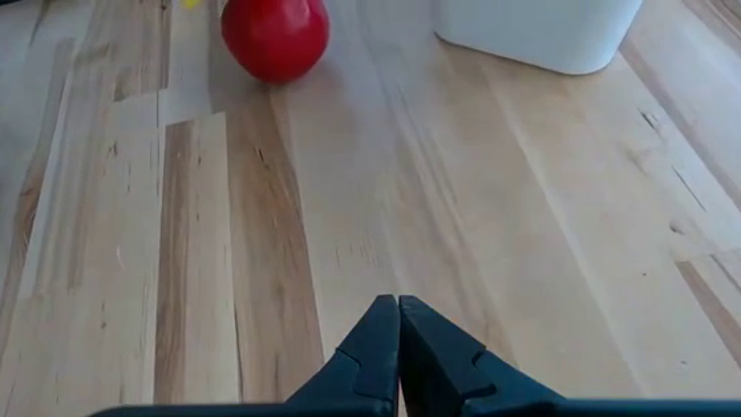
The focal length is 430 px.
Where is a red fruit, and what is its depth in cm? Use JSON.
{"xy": [272, 28], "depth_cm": 27.0}
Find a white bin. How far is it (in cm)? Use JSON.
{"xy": [562, 35], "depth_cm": 26.2}
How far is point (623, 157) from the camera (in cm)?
24.1
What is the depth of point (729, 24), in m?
0.278
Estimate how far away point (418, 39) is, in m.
0.312
